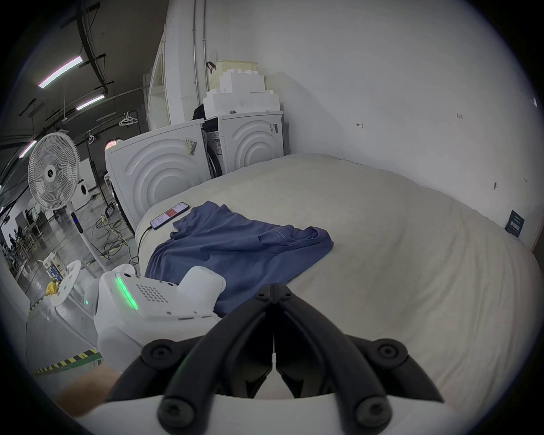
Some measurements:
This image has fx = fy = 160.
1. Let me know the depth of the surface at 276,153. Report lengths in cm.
124.9 centimeters
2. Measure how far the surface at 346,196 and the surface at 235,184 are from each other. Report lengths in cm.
47.0 centimeters
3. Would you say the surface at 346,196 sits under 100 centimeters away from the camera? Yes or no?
Yes
